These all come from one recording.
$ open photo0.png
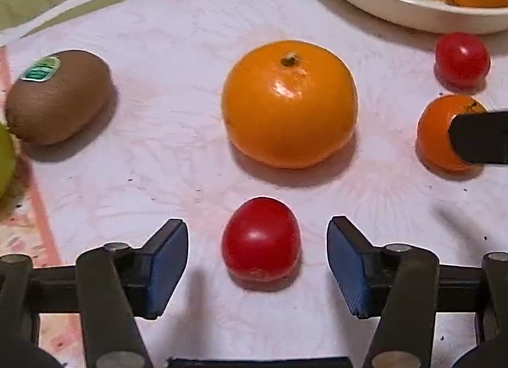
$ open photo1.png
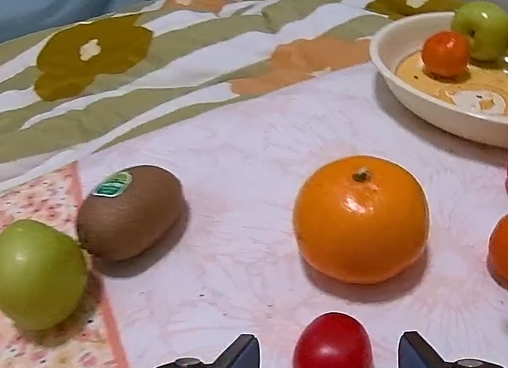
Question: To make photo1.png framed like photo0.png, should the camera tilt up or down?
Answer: down

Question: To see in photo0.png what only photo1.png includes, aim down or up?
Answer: up

